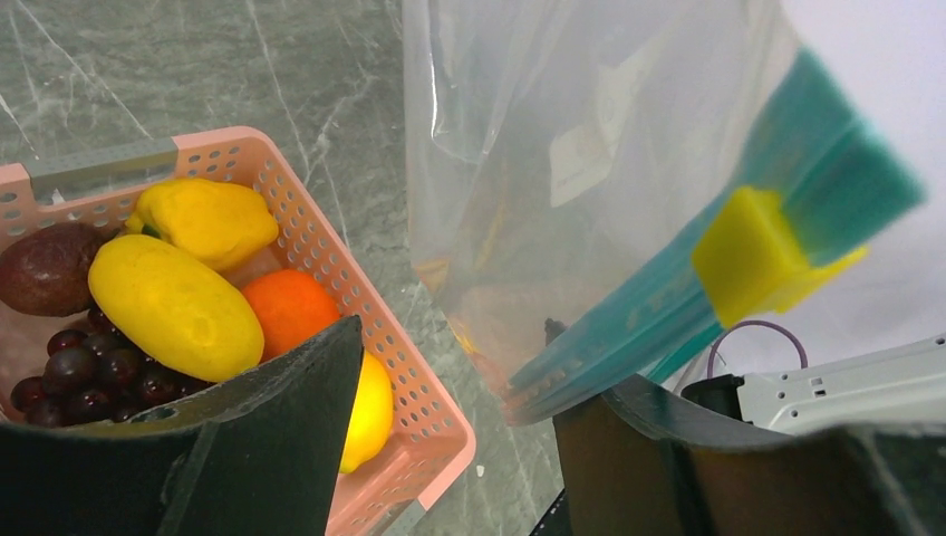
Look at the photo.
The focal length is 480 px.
Prompt: Which half of the photo could be discarded by mistake without losing the fruit seen at 47,259, right or left?
1) left 2) right
Response: 2)

Prompt: Is the fruit seen at 47,259 neither left of the centre nor in the exact middle of the photo?
1) no 2) yes
Response: 1)

